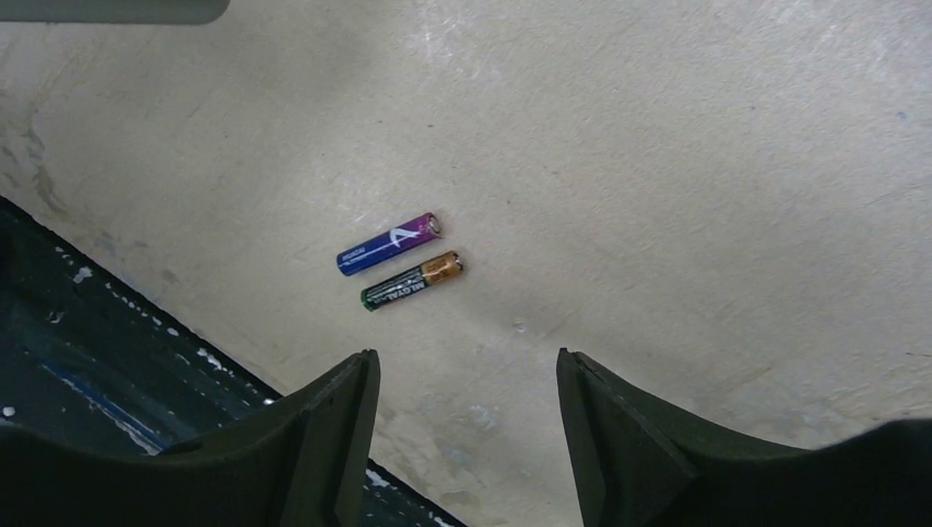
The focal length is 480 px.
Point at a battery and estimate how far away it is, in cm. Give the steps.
Location: (441, 268)
Opposite edges: (363, 302), (460, 260)
Apparent span = sqrt((460 - 363)**2 + (302 - 260)**2) = 106 px
Real span ~ 4.3 cm
Depth = focal length * real span / apparent span = 480 * 4.3 / 106 = 19.5 cm
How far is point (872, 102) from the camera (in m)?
0.145
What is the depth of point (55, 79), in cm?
20.6
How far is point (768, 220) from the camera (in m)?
0.160
